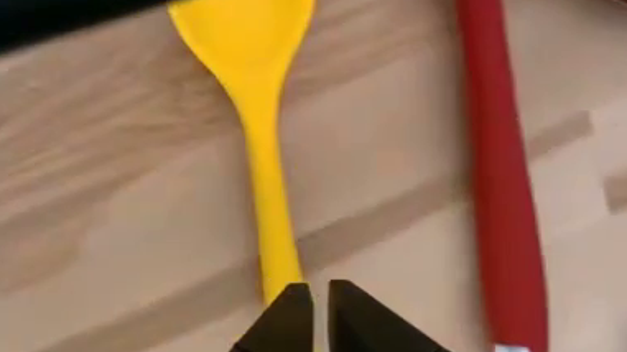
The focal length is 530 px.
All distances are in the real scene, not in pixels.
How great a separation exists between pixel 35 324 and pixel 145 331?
0.039 meters

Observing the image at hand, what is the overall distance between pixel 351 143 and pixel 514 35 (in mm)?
68

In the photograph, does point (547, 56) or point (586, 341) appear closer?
point (547, 56)

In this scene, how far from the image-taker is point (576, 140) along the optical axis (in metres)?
0.209

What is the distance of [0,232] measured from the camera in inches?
6.78

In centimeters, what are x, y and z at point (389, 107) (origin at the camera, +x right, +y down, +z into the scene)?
(2.6, -2.3, 19.1)

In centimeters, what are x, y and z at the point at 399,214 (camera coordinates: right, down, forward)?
(3.1, 1.5, 20.2)

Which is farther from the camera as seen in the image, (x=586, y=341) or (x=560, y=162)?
(x=586, y=341)

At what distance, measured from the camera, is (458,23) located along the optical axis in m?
0.187

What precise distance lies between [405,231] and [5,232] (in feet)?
0.468

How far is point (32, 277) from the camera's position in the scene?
0.584 ft

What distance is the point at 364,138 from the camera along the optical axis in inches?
7.53

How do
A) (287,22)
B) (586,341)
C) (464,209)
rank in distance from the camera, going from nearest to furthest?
(287,22) → (464,209) → (586,341)

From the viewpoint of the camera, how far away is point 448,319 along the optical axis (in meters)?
0.218

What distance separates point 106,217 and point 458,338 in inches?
5.83

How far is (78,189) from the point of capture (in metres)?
0.174

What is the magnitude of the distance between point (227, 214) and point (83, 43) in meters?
0.073

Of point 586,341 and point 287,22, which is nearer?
point 287,22

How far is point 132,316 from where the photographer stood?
189 mm

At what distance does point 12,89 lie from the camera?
0.534 feet

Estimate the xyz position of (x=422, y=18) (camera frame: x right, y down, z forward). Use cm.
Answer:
(3.6, -5.2, 18.5)

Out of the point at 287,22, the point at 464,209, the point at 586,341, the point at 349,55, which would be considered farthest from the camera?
the point at 586,341

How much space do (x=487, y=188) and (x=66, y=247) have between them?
0.487ft
